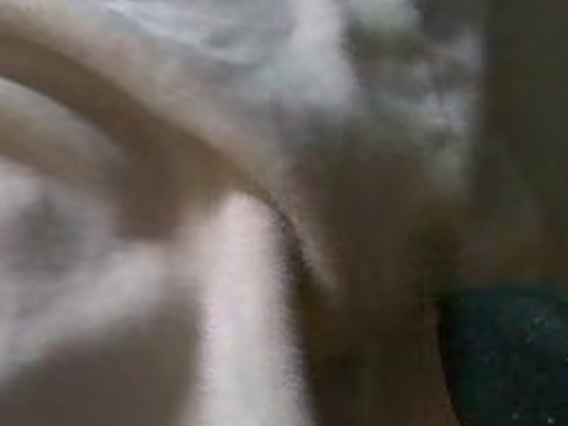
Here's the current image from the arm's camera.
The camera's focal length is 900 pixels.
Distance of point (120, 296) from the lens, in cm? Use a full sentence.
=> Seen from the camera, point (120, 296) lies at a depth of 9.2 cm.
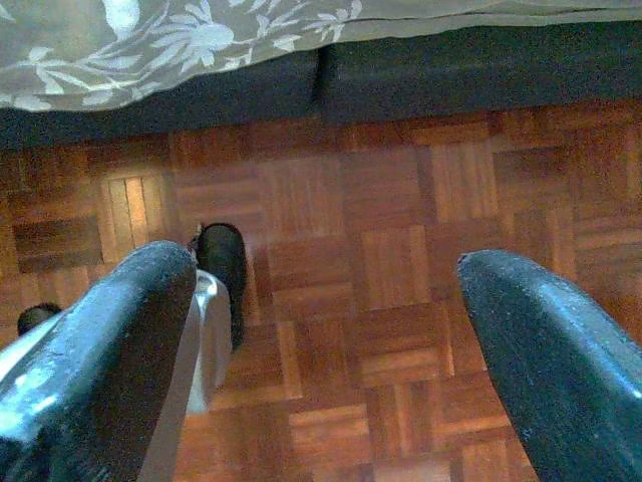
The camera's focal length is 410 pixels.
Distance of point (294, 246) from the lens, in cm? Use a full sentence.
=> Seen from the camera, point (294, 246) lies at a depth of 65.9 cm.
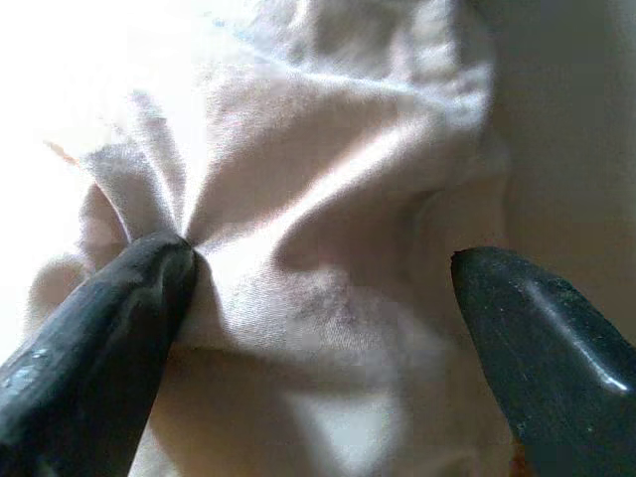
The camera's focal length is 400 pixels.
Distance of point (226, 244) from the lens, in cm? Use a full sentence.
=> Seen from the camera, point (226, 244) lies at a depth of 9.4 cm.
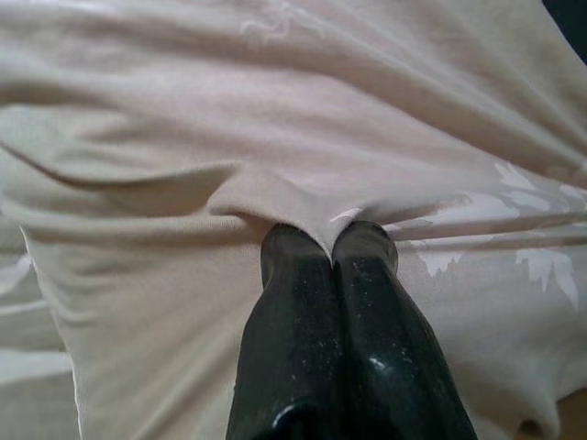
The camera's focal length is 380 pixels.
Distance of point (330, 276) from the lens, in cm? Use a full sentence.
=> Seen from the camera, point (330, 276) lies at a depth of 7.1 cm.
